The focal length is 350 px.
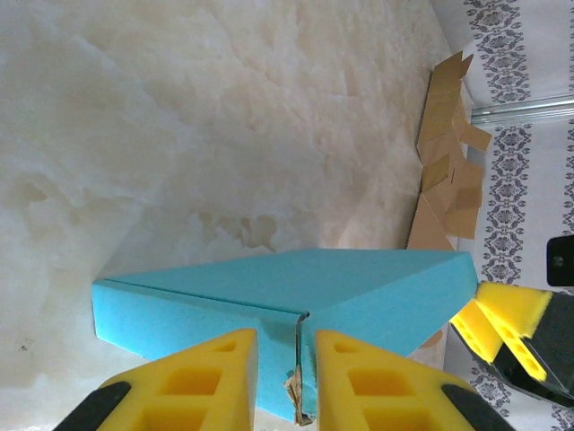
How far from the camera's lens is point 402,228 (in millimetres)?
485

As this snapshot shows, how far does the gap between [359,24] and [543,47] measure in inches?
18.13

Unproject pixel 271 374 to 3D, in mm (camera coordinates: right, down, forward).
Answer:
(-3, 46, 104)

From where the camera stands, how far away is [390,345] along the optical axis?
13.7cm

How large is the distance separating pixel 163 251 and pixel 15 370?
85 millimetres

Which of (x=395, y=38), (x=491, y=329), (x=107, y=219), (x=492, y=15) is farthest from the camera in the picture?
(x=492, y=15)

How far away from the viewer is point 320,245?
1.087 feet

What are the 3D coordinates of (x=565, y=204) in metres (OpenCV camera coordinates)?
(0.565, -0.028, 0.693)

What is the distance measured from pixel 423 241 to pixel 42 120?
499 millimetres

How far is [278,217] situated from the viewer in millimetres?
283

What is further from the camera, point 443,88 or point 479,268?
point 479,268

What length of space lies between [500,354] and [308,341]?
0.803ft

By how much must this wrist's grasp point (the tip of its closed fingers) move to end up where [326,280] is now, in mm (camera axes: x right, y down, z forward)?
(18, -8, 58)

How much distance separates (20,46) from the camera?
148mm

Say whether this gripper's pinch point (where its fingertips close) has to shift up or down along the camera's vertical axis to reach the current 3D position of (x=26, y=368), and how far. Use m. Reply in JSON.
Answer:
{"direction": "down", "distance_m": 0.032}

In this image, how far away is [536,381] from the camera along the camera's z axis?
243 millimetres

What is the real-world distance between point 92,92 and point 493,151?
0.862 meters

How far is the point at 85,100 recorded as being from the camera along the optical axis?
6.64 inches

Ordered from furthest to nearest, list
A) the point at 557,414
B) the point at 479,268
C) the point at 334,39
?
the point at 479,268 > the point at 557,414 > the point at 334,39

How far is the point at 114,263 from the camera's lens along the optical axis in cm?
18.3

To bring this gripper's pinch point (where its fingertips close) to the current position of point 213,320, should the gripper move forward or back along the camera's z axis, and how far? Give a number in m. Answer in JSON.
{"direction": "forward", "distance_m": 0.025}

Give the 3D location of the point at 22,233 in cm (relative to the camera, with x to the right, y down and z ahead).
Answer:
(-11.2, 0.6, 15.1)

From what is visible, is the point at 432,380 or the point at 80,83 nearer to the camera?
the point at 432,380

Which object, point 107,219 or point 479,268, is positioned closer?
point 107,219

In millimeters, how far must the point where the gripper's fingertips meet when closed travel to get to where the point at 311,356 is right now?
10

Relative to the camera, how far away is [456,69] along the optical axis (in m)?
0.512

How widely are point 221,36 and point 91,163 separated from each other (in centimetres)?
12.3
